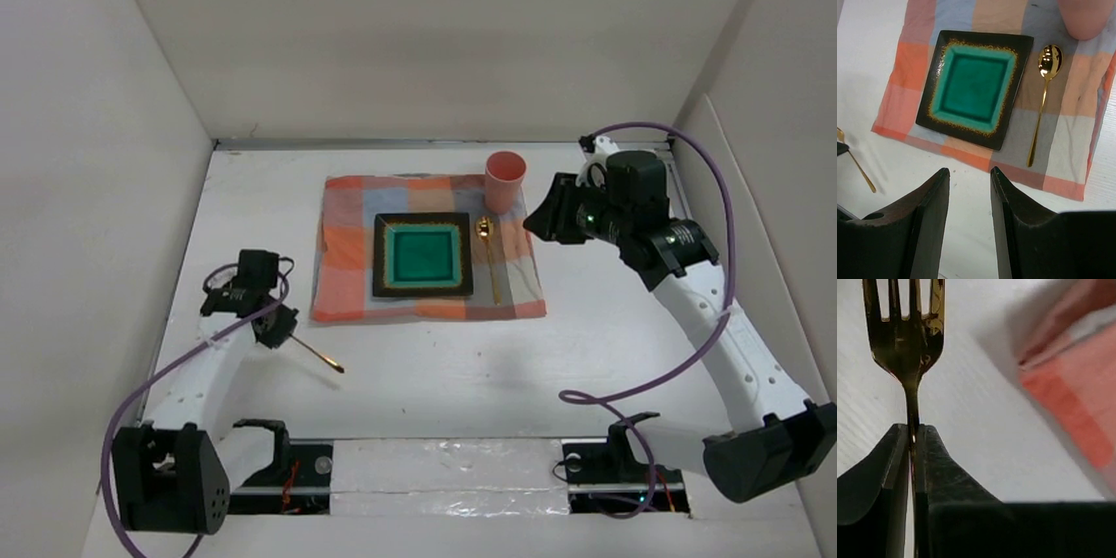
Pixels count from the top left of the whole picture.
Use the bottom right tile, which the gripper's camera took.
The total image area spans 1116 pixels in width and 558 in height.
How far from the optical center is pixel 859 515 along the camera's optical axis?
0.062m

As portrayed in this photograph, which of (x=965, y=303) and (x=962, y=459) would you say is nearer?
(x=965, y=303)

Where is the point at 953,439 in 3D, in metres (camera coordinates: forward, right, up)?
(0.238, -0.014, -0.012)

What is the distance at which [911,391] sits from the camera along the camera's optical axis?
0.442ft

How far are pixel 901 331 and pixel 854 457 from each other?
12.1 cm

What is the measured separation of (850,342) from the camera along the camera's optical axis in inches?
7.34

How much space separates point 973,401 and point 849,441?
0.240ft

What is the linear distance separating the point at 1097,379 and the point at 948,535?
0.699 feet

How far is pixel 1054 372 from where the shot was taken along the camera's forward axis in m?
0.212

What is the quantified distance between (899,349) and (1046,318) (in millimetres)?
96

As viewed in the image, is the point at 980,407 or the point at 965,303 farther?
the point at 980,407

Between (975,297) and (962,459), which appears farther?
(962,459)

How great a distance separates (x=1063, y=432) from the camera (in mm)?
261

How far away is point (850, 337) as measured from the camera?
0.185 m

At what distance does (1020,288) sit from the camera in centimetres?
19.8

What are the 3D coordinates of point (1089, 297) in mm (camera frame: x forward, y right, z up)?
(200, 55, 60)

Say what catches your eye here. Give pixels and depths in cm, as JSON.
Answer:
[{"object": "gold fork", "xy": [901, 346], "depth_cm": 12.6}]

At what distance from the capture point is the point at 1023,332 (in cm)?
21.3
